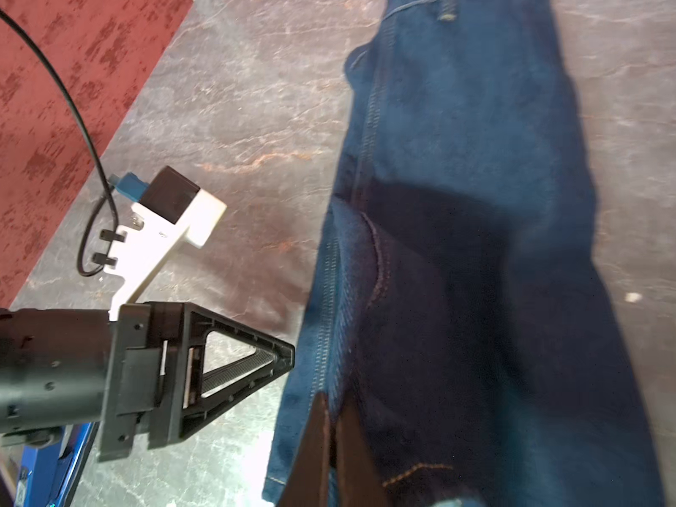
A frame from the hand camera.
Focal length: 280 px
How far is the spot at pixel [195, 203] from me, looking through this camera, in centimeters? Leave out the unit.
18.3
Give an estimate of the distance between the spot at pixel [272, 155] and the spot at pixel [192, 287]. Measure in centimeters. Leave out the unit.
17.0
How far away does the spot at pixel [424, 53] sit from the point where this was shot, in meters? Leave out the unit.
0.266
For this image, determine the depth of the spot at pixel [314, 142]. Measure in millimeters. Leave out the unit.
319
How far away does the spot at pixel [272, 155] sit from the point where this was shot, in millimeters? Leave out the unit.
334
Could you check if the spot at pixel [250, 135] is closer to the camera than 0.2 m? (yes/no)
No
